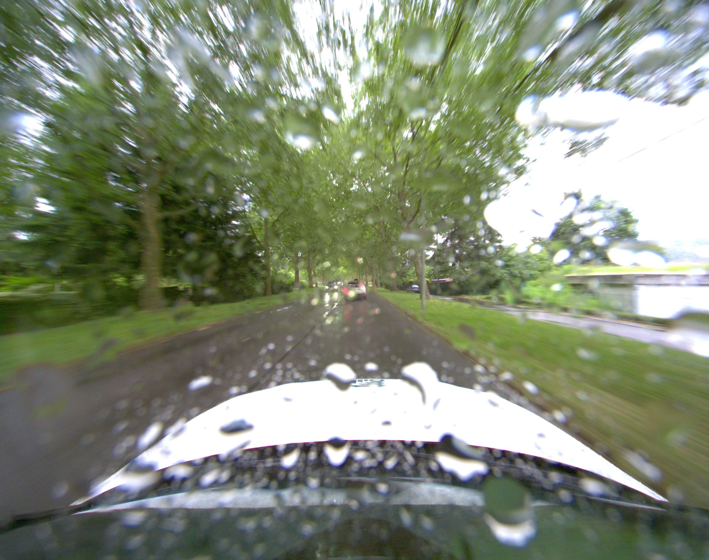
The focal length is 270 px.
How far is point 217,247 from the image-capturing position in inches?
958

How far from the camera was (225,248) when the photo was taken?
79.1 feet

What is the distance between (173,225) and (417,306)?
64.7 feet

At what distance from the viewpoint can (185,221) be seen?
65.8 ft

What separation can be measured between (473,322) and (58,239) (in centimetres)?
2340

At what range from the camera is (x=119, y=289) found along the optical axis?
52.5 ft

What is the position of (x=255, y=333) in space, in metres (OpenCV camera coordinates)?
(-3.16, 1.64, 8.03)

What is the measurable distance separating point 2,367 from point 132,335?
2978 mm

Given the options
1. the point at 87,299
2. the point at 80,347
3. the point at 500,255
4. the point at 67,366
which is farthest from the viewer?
the point at 500,255

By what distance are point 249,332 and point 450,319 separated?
660cm

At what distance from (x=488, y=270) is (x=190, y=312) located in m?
27.3

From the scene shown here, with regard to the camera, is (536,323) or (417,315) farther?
(417,315)

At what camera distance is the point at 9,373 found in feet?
13.9

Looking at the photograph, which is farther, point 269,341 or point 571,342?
point 269,341

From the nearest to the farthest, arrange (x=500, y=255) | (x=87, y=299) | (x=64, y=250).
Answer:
(x=87, y=299), (x=64, y=250), (x=500, y=255)

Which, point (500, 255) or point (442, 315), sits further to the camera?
point (500, 255)

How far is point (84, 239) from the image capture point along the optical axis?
14173 mm

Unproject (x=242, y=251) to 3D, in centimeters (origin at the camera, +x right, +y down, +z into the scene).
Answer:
(-1128, -255, 2557)

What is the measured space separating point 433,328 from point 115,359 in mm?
7882

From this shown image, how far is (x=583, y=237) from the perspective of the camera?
37918mm

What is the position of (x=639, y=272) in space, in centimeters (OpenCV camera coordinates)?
(1708, -35, 1621)

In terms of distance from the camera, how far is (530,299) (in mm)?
17565

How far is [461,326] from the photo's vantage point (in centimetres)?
758
